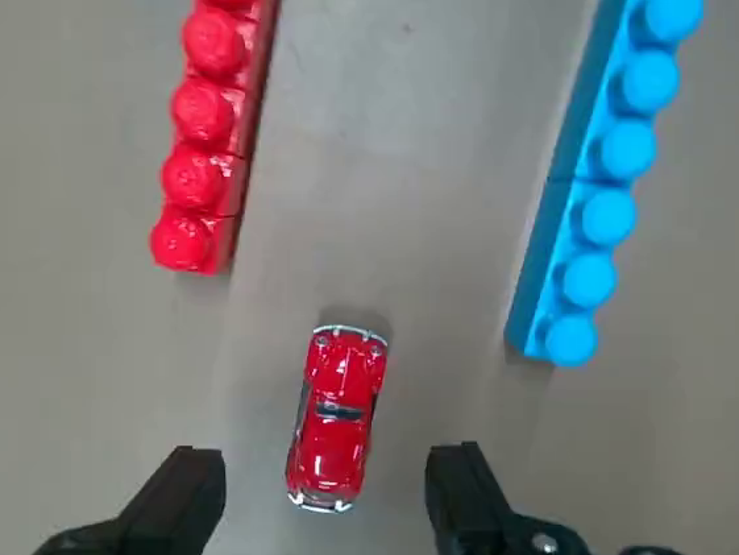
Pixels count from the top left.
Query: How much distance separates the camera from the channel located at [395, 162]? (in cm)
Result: It's roughly 29.0 centimetres from the lens.
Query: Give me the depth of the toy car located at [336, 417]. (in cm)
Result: Roughly 27.5 centimetres from the viewpoint.
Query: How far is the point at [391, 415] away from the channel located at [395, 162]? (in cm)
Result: I'd say 15.2 centimetres.
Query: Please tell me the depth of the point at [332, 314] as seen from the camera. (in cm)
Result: Close to 30.1 centimetres.
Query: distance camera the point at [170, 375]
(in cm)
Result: I'd estimate 30.3 centimetres.
